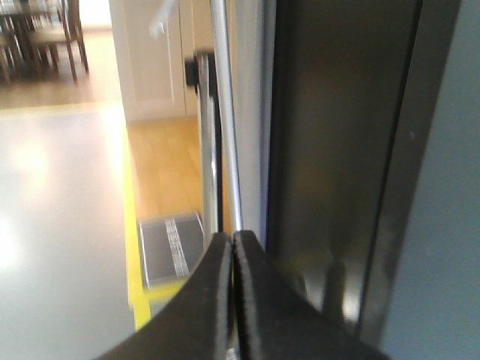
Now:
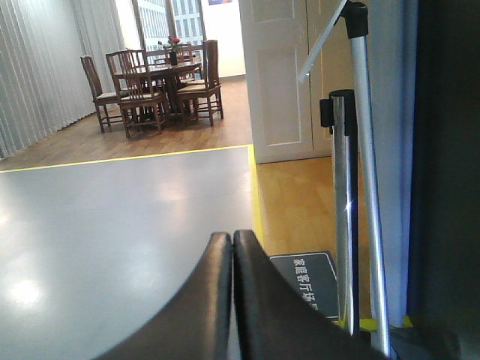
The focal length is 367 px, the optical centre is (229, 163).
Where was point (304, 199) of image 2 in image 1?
[176, 159]
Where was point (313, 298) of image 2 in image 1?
[182, 255]
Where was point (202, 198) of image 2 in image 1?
[65, 161]
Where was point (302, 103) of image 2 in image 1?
[174, 61]
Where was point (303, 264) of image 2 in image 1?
[173, 223]
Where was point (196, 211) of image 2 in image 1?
[58, 176]
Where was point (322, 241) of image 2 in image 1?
[193, 202]
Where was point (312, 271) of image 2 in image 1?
[182, 230]
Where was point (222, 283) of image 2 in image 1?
on the gripper
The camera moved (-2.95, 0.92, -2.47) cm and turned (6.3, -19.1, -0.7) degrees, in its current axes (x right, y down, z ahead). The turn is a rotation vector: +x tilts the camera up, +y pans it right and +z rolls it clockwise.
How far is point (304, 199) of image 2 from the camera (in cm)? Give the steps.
Match in image 1: (176, 159)
Lens distortion: small
With the camera's turn undone = (176, 159) rotated by (-6.3, 19.1, 0.7) degrees = (300, 200)
Shift in x = 300 - 304 = -4 px, too small to triangulate
Estimated depth ≈ 226.0 cm
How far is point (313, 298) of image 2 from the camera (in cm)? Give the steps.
Match in image 1: (182, 255)
Lens distortion: small
With the camera's turn undone = (182, 255) rotated by (-6.3, 19.1, 0.7) degrees = (305, 301)
Shift in x = 305 - 313 = -8 px, too small to triangulate
Estimated depth ≈ 144.5 cm
